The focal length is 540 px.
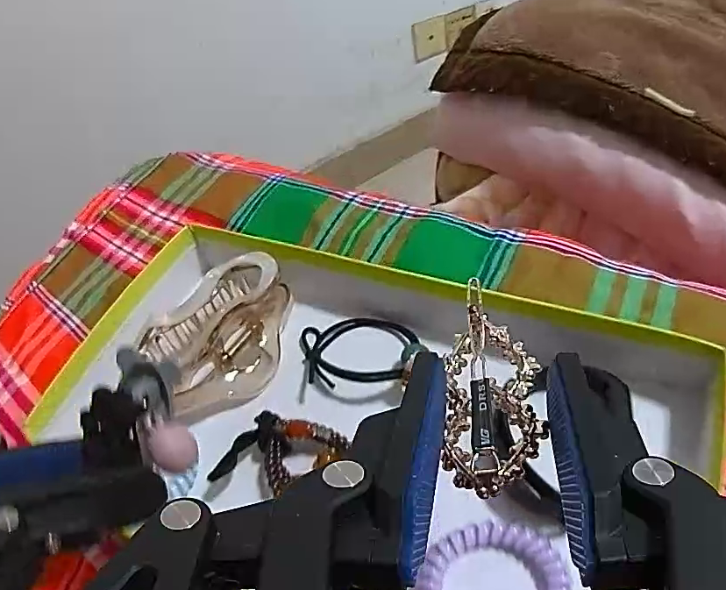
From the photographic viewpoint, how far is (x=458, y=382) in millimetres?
129

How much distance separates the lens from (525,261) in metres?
0.258

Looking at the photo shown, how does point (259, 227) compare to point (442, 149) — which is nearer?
point (259, 227)

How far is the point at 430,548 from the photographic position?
0.178 meters

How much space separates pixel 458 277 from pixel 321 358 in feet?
0.256

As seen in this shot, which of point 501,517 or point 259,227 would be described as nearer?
point 501,517

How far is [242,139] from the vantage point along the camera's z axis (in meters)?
0.989

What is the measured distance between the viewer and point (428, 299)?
0.235 metres

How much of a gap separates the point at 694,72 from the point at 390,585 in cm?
41.1

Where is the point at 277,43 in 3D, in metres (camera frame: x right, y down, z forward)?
(-0.176, -0.451, 0.912)

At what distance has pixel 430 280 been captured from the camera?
228 millimetres

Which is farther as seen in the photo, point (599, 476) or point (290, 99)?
point (290, 99)

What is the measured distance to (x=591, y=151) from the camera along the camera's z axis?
33.8cm

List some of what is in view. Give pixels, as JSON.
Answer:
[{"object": "gold chain hair clip", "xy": [492, 410]}, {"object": "beaded bracelet", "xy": [295, 450]}]

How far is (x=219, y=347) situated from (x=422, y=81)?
104.9 cm

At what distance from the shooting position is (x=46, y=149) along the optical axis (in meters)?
0.782

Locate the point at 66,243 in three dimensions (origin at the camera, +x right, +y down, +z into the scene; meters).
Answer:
(-0.234, -0.032, 0.374)

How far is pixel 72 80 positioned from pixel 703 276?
0.899m
